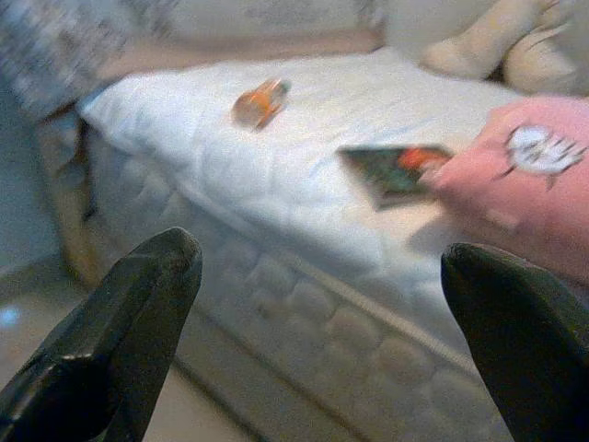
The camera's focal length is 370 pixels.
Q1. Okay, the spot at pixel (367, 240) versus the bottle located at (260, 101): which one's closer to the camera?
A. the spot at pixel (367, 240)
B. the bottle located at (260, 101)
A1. A

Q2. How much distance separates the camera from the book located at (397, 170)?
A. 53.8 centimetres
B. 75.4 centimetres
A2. A

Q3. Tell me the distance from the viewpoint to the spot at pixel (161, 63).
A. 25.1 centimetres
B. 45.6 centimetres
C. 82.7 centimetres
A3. C

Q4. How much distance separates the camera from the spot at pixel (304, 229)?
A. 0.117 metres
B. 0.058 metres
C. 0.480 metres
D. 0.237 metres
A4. C

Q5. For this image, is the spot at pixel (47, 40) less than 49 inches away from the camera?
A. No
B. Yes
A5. B

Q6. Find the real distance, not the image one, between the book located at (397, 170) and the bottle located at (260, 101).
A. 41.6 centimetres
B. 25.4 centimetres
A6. B

